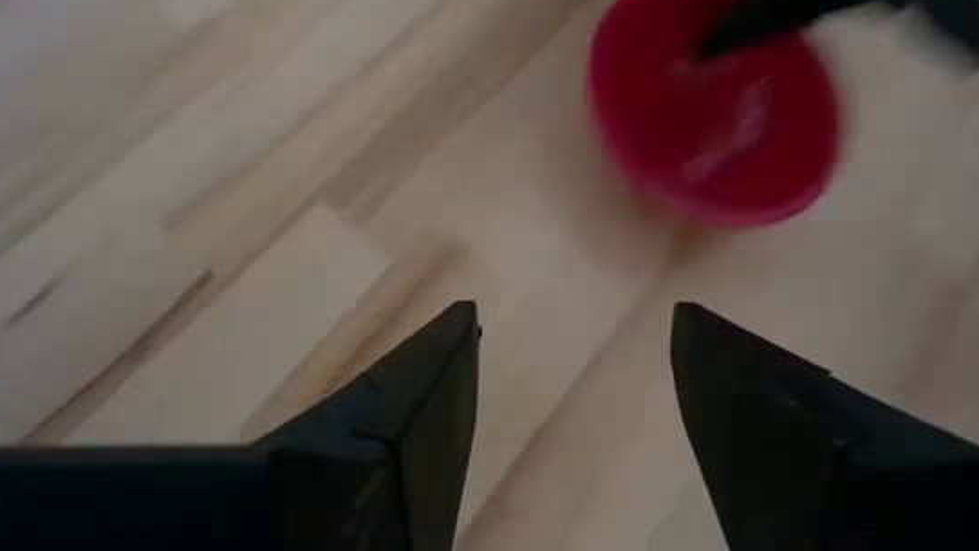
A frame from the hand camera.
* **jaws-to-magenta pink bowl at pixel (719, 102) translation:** Right by 7.5 centimetres, up by 2.0 centimetres and forward by 17.6 centimetres.
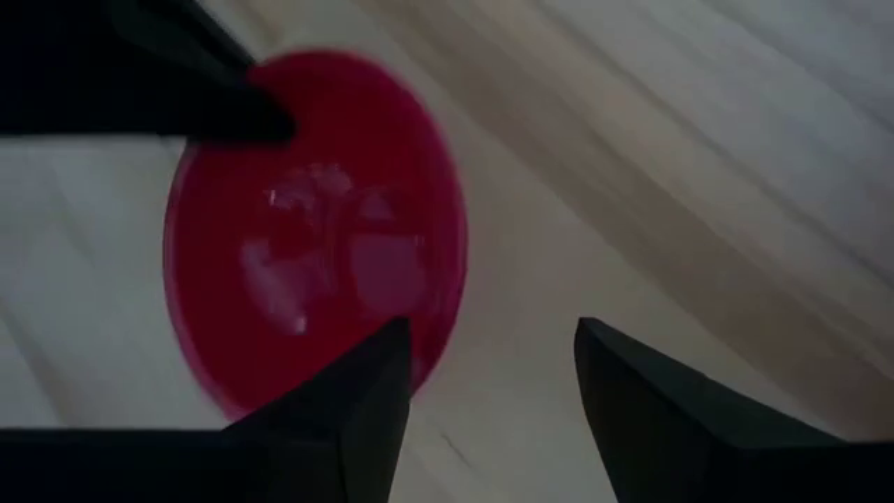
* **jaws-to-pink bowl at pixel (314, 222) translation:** Left by 5.8 centimetres, up by 1.0 centimetres and forward by 5.5 centimetres.
